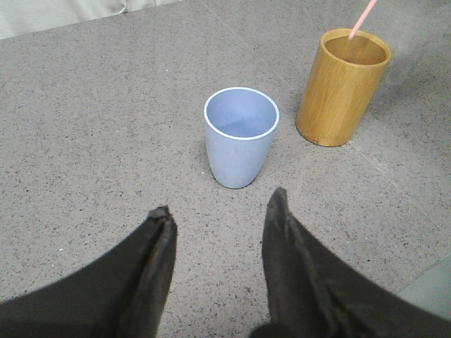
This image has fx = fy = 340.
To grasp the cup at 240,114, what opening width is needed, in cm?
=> 6.9 centimeters or so.
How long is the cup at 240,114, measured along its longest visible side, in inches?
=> around 4.6 inches
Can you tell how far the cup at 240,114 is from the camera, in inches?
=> Its depth is about 15.9 inches.
